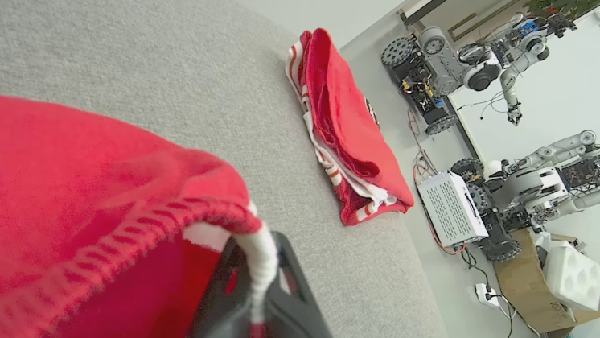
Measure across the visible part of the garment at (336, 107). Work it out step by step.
Real span: about 18.9 cm
Endpoints: (305, 31), (379, 213)
Span in the image = sqrt((379 - 305)^2 + (213 - 31)^2) = 196 px
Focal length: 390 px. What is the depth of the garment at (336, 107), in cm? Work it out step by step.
Depth = focal length * real span / span in the image = 390 * 18.9 / 196 = 37.6 cm
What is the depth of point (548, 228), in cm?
270.3
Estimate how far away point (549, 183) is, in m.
2.138
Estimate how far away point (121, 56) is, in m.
0.224
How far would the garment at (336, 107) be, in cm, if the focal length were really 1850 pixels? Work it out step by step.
Depth = focal length * real span / span in the image = 1850 * 18.9 / 196 = 178.4 cm
